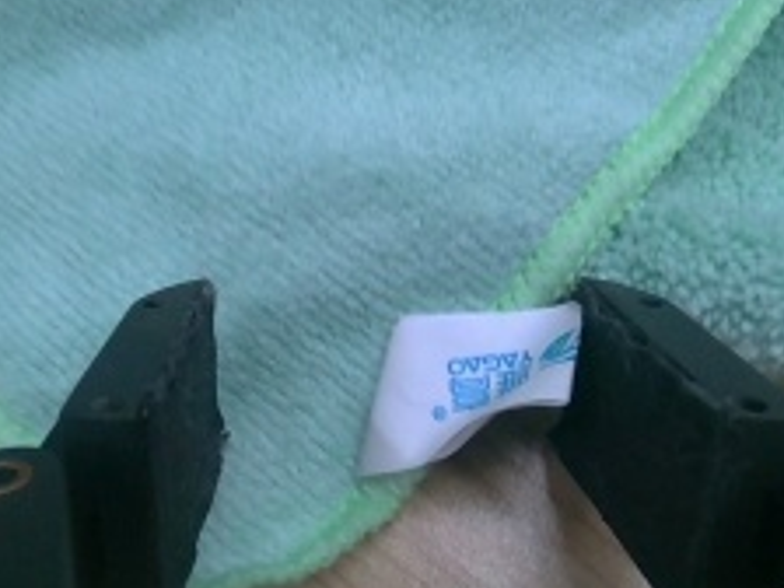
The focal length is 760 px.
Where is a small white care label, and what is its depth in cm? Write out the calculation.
Location: (474, 365)
Edges: (377, 396), (573, 382)
Apparent size = sqrt((573 - 377)^2 + (396 - 382)^2) = 196 px
Actual size ≈ 2.4 cm
Depth = focal length * actual size / apparent size = 760 * 2.4 / 196 = 9.3 cm
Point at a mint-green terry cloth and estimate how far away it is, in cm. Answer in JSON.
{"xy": [376, 96], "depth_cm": 12.2}
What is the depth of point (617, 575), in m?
0.10
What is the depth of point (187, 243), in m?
0.12
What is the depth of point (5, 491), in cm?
6.3
